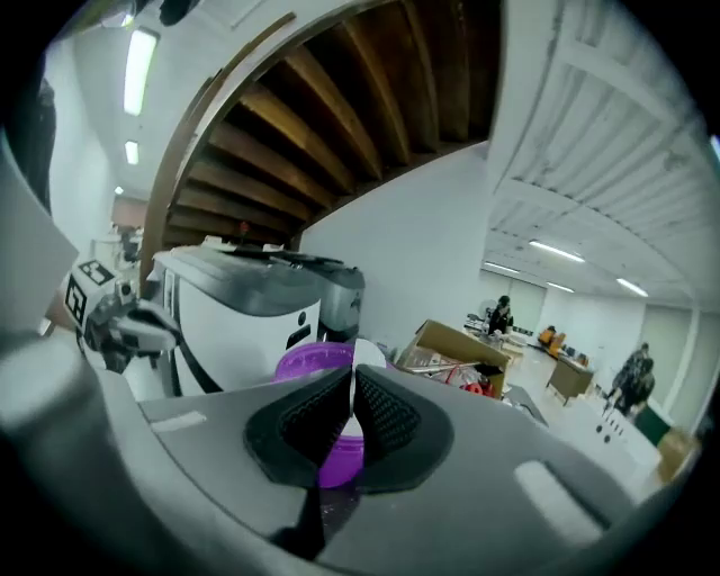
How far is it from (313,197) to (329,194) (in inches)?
7.96

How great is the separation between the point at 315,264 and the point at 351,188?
2.769 ft

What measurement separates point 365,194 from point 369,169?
264 millimetres

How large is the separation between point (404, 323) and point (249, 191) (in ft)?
5.376

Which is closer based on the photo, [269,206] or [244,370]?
[244,370]

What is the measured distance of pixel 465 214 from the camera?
3.989 ft

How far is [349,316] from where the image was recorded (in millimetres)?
1206

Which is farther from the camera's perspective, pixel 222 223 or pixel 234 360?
pixel 222 223

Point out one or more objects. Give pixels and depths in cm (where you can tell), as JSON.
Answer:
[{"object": "tub", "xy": [306, 366], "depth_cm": 21.7}, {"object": "spoon", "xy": [363, 353]}]

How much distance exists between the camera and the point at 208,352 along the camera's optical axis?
34.0 centimetres

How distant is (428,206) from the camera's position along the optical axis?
4.288 ft

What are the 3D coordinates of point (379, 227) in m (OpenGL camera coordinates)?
(0.184, 0.494, -1.466)

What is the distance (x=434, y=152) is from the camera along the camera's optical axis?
1160 millimetres

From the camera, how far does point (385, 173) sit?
1.348 metres

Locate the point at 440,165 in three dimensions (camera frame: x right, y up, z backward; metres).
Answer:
(0.705, 1.016, -1.217)

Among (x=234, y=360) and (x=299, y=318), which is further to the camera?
(x=299, y=318)

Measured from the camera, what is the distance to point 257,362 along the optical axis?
1.295 ft

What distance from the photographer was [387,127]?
0.874 metres
